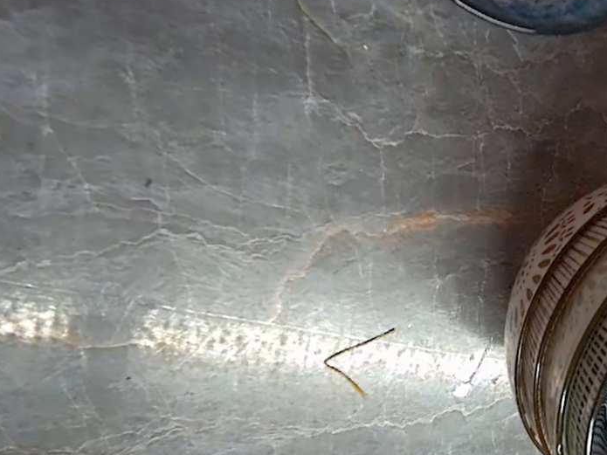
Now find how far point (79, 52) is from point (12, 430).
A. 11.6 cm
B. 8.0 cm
A
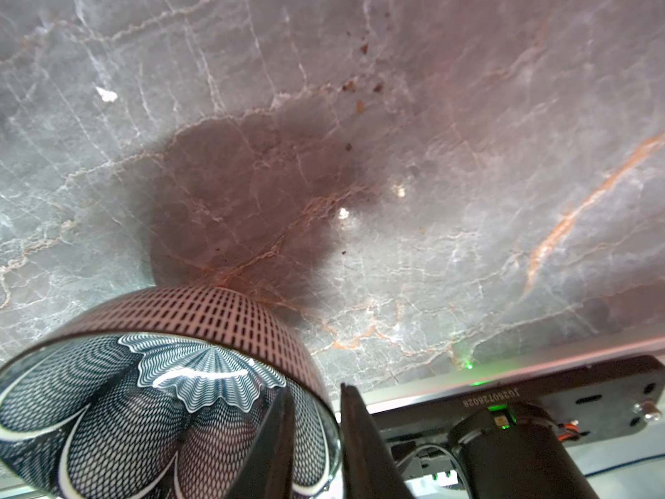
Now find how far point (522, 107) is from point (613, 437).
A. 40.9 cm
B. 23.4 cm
B
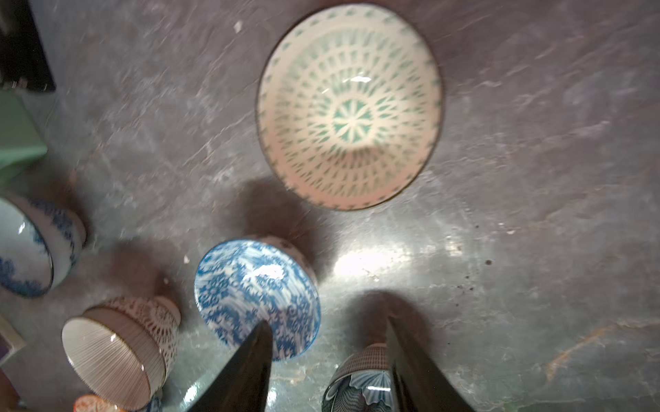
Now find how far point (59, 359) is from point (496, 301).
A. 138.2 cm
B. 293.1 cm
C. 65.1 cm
C
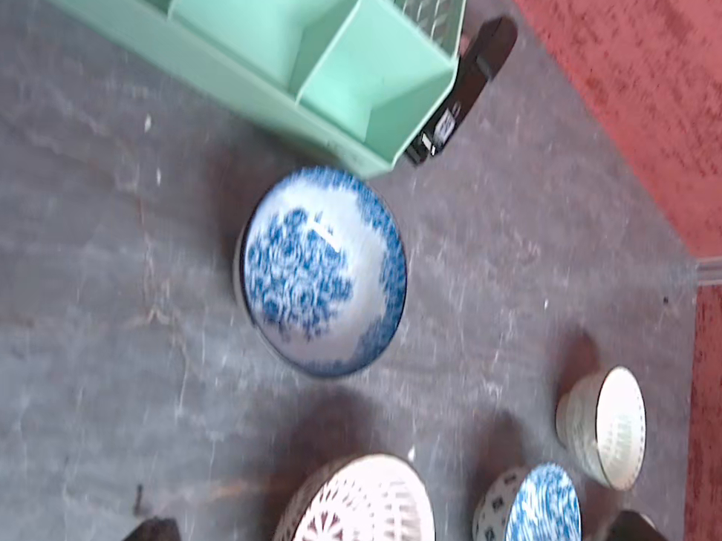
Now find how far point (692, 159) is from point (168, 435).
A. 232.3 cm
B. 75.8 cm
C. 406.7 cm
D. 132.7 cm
B
